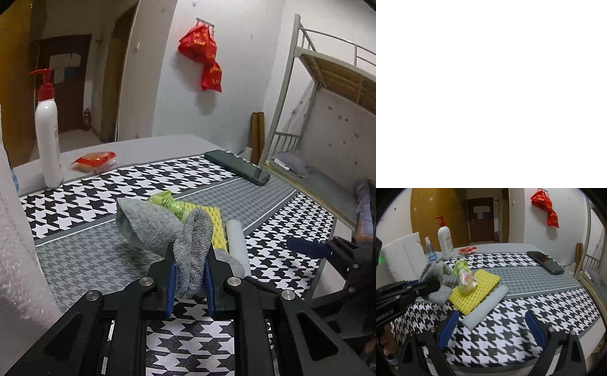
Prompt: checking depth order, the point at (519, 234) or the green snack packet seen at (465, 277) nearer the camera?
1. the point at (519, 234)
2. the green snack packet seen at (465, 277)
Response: 2. the green snack packet seen at (465, 277)

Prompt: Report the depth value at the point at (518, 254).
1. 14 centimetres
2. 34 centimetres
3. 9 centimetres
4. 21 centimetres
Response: 2. 34 centimetres

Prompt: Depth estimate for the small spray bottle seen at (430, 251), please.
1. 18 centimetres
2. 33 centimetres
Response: 2. 33 centimetres

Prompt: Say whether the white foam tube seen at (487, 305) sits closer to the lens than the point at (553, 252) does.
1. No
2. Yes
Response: 2. Yes

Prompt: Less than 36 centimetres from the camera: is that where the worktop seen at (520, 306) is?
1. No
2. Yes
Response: 2. Yes

